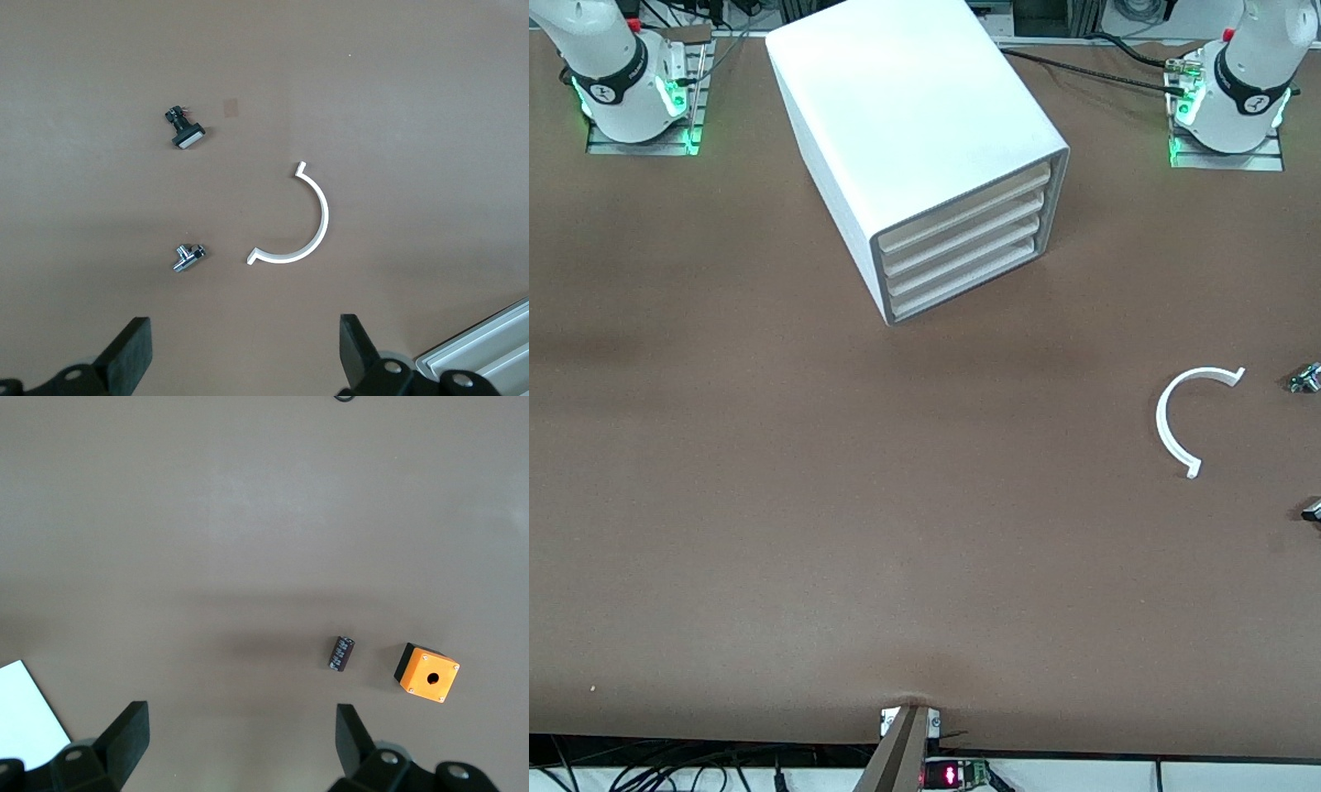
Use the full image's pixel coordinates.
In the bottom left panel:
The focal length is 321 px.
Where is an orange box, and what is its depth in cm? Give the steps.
Position in the image: (427, 672)
Endpoints: (417, 695), (434, 652)
Size in the image = sqrt((434 - 417)**2 + (695 - 652)**2) = 46 px
Actual size ~ 8.2 cm
Depth = focal length * actual size / size in the image = 321 * 8.2 / 46 = 57.2 cm
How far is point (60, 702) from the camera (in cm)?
64.6
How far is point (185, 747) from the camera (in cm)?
65.9
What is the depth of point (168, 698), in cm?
64.0
